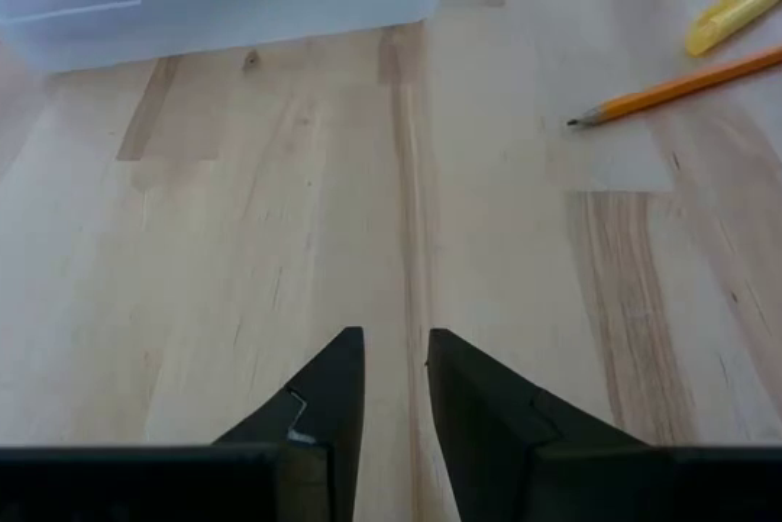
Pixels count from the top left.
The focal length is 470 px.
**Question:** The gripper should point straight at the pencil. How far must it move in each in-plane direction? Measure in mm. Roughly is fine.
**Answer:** Slide 153 mm to the right and 65 mm up.

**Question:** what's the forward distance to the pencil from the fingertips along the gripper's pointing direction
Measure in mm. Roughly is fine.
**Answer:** 126 mm more.

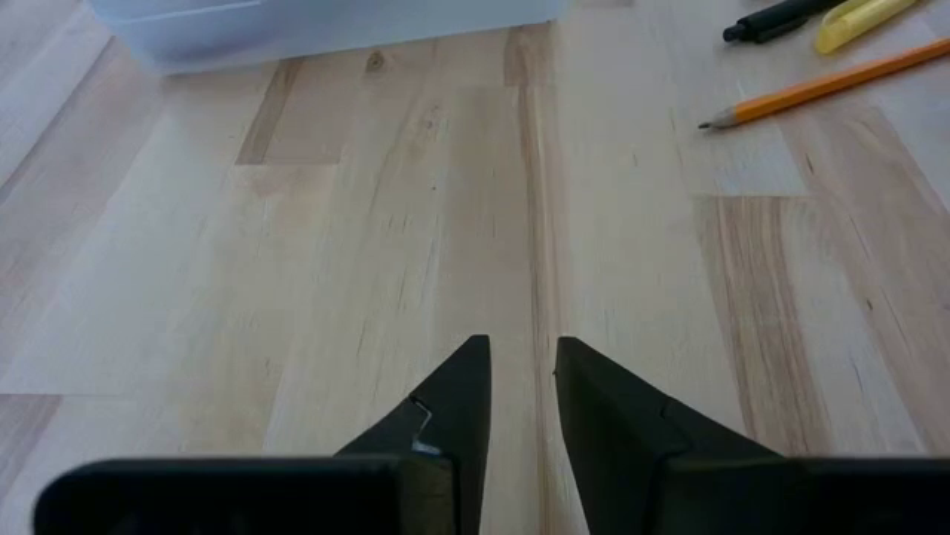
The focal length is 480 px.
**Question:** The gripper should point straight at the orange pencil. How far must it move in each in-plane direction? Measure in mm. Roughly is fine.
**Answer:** Slide 134 mm to the right and 60 mm up.

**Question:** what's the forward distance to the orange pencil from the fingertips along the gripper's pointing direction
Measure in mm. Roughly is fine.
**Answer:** 118 mm more.

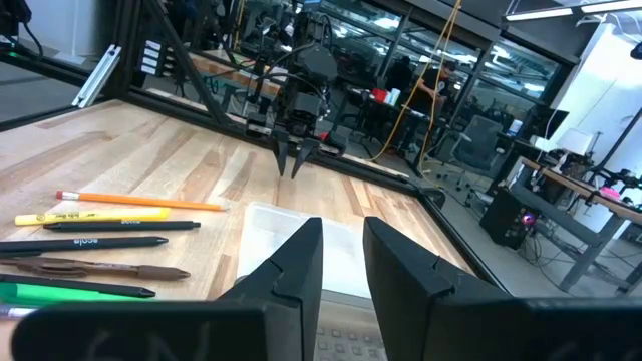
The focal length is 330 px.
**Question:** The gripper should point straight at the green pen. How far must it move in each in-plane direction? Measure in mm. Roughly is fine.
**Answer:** Slide 219 mm to the left and 105 mm down.

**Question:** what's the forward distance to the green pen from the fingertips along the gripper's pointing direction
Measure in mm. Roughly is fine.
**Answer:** 95 mm more.

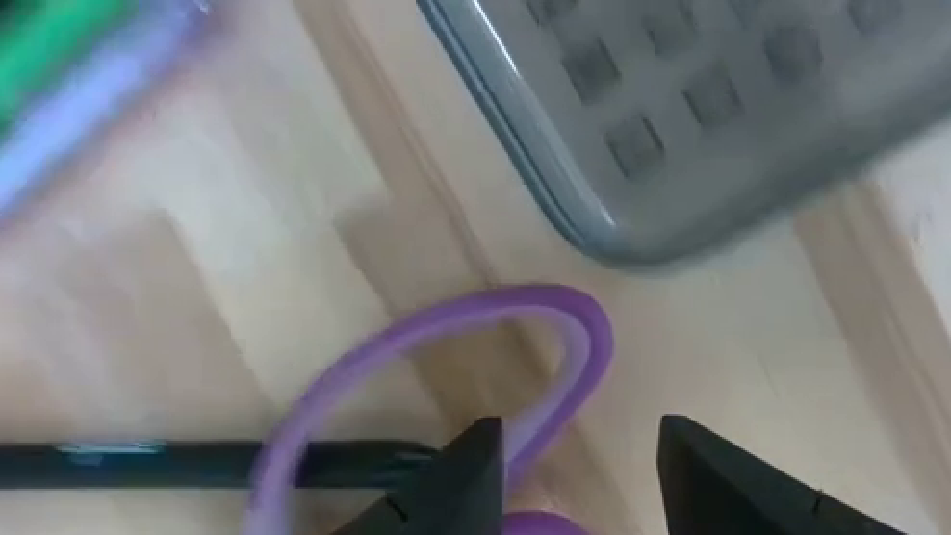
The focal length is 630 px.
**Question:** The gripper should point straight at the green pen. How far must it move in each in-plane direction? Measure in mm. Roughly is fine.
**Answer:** Slide 112 mm to the left and 66 mm up.

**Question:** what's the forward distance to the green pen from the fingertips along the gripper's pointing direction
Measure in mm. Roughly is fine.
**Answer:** 38 mm more.

